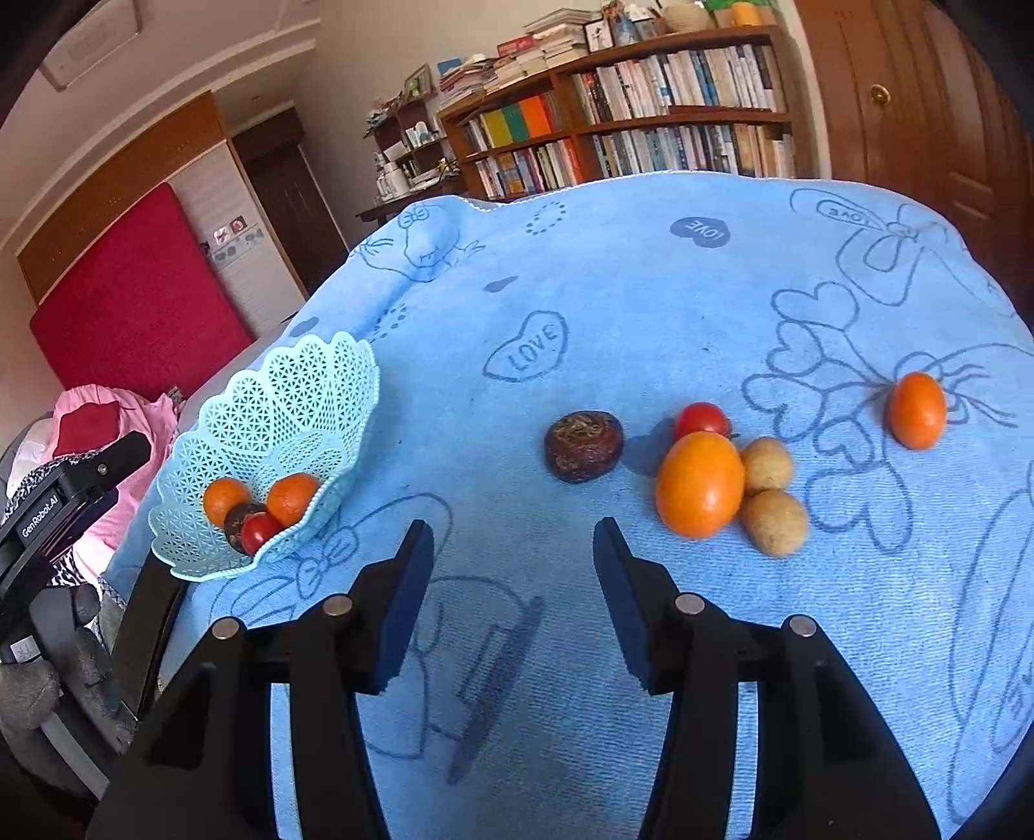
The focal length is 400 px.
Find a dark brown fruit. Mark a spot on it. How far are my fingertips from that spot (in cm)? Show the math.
Where the fingertips would meet: at (516, 536), depth ≈ 12.9 cm
Dark brown fruit: at (583, 446), depth ≈ 18.2 cm
Ahead = object depth - fingertip depth = 18.2 - 12.9 = 5.3 cm
Right of the fingertips ≈ 3.1 cm
Down from the fingertips ≈ -2.7 cm
Straight-line distance = √(ahead² + right² + down²) = √(5.3² + 3.1² + (-2.7)²) = 6.7 cm
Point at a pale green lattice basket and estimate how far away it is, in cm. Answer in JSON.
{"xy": [304, 382], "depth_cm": 30.7}
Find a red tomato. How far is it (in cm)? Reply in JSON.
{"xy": [702, 419], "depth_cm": 16.8}
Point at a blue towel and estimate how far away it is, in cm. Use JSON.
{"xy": [647, 291], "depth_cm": 28.6}
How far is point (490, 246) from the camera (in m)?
0.467
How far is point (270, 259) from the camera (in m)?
2.850
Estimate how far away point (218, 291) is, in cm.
241.4
